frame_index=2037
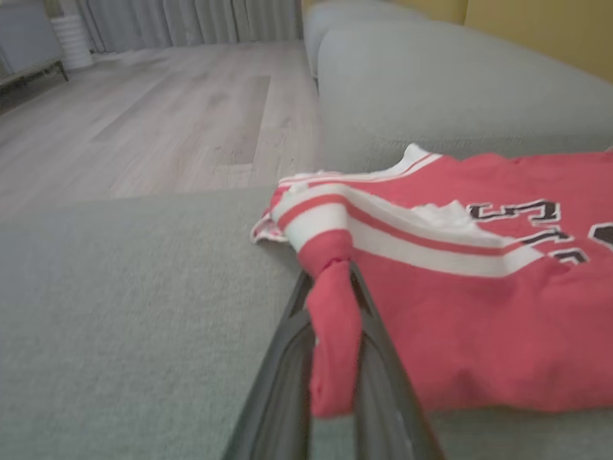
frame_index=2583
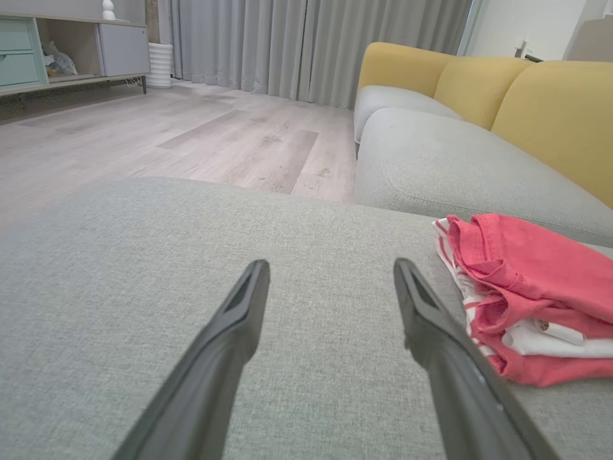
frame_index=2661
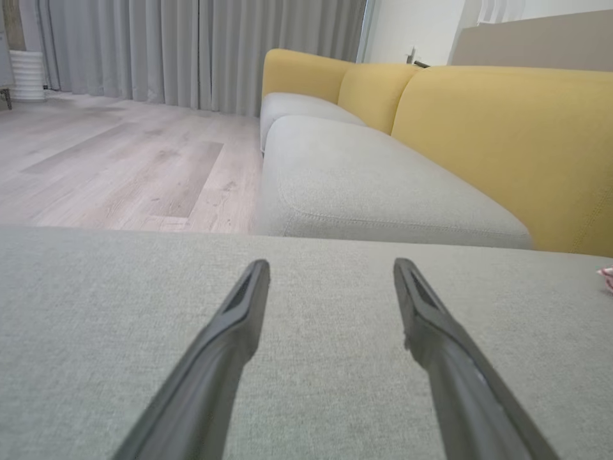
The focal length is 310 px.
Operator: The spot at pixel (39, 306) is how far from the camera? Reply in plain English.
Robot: In this image, the depth of the spot at pixel (39, 306) is roughly 21.4 centimetres.
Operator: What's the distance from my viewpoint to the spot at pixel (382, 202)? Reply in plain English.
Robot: The spot at pixel (382, 202) has a depth from the camera of 57.3 centimetres.
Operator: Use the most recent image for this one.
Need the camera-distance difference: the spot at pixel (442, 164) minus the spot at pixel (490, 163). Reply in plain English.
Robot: The depth of the spot at pixel (442, 164) exceeds that of the spot at pixel (490, 163) by 22.4 centimetres.
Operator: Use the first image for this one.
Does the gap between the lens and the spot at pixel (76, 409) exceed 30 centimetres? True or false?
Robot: False
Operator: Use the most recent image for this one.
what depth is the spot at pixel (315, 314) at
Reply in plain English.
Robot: The depth of the spot at pixel (315, 314) is 23.1 centimetres.
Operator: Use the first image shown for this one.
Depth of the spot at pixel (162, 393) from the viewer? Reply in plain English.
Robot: The camera sees the spot at pixel (162, 393) at a depth of 13.4 centimetres.
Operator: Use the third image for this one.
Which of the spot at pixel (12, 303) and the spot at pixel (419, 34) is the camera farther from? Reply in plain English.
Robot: Between the spot at pixel (12, 303) and the spot at pixel (419, 34), the greater distance from the camera belongs to the spot at pixel (419, 34).
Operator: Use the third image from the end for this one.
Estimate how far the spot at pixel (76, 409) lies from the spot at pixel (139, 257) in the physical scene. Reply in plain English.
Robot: The distance separating the spot at pixel (139, 257) and the spot at pixel (76, 409) is roughly 10.1 centimetres.
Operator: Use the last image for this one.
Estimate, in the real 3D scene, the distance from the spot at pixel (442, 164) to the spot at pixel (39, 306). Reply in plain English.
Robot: A string stretched from the spot at pixel (442, 164) to the spot at pixel (39, 306) would measure 111.4 centimetres.
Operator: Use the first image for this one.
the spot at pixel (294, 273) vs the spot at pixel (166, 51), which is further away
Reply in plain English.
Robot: Ranking the spot at pixel (294, 273) and the spot at pixel (166, 51) by depth, the farther comes out as the spot at pixel (166, 51).
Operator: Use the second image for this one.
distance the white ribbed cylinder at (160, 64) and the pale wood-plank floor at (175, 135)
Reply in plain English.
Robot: The distance from the white ribbed cylinder at (160, 64) to the pale wood-plank floor at (175, 135) is 144.9 centimetres.
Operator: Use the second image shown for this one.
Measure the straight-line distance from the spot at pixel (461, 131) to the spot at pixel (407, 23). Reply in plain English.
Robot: Measured in 3D, the distance from the spot at pixel (461, 131) to the spot at pixel (407, 23) is 258.6 centimetres.
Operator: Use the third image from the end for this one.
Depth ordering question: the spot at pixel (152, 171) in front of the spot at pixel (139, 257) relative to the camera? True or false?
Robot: False
